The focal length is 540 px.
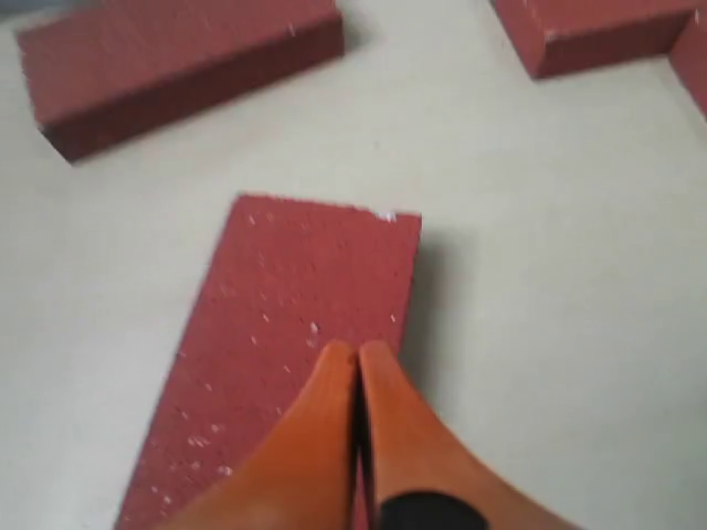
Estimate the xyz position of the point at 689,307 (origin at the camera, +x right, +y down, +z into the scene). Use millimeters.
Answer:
(216, 43, 351)

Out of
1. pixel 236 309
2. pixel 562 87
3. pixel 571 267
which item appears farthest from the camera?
pixel 562 87

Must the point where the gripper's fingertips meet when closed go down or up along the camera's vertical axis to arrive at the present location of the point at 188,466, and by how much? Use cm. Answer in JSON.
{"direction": "down", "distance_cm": 7.9}

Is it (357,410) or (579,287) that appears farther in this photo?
(579,287)

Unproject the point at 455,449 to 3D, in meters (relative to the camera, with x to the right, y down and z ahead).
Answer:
(0.014, 0.029, 0.075)

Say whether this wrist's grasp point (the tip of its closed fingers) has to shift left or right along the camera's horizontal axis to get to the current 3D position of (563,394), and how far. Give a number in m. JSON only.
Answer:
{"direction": "right", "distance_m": 0.126}

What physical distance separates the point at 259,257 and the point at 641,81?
1.106ft

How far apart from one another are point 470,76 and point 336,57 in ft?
0.367

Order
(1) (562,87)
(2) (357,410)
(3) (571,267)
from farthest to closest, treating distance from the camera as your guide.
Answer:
(1) (562,87) → (3) (571,267) → (2) (357,410)

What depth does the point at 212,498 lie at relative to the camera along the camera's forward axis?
0.064 m

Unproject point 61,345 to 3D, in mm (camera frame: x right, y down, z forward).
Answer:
(-187, 67, 353)

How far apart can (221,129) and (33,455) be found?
0.254 metres

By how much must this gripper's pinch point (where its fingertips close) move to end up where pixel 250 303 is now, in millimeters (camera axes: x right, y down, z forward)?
(-59, 4, 189)

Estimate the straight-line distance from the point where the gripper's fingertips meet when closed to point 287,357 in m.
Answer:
0.181

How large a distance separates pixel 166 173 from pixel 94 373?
0.499 ft

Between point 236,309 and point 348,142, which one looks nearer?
point 236,309

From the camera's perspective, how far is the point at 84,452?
0.322m

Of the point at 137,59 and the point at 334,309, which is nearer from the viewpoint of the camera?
the point at 334,309

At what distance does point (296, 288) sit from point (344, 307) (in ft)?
0.097

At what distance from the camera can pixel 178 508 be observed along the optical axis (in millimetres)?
261

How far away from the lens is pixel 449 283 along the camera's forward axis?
36.3 centimetres

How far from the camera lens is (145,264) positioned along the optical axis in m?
0.378

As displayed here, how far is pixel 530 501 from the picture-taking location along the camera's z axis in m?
0.063

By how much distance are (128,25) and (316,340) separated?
0.290 metres

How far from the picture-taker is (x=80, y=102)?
38.0 centimetres

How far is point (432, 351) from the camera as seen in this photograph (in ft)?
1.125

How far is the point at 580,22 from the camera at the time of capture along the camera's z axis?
1.324 feet
